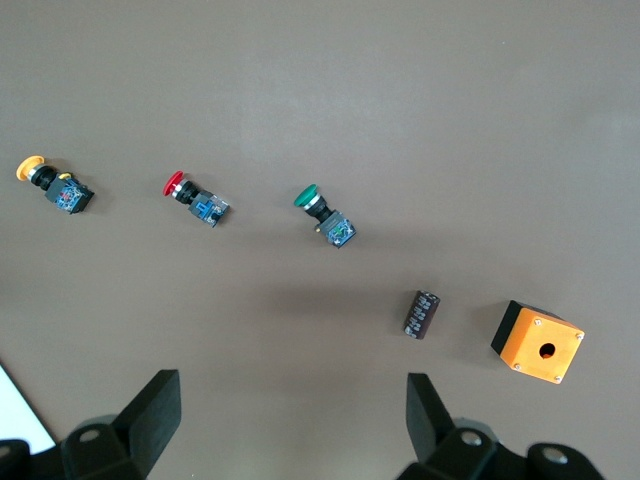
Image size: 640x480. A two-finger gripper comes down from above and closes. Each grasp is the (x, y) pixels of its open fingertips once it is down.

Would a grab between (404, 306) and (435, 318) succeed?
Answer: Yes

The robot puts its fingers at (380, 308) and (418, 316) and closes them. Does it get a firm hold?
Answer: No

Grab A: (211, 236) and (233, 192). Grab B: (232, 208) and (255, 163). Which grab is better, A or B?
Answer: A

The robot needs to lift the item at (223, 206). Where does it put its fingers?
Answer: [[189, 214], [209, 182]]

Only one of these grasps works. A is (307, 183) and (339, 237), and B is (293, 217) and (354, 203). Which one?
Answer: B

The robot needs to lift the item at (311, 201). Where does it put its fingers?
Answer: [[307, 232], [339, 201]]

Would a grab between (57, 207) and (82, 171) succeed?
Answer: Yes

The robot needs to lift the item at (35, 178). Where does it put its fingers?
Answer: [[67, 218], [75, 167]]

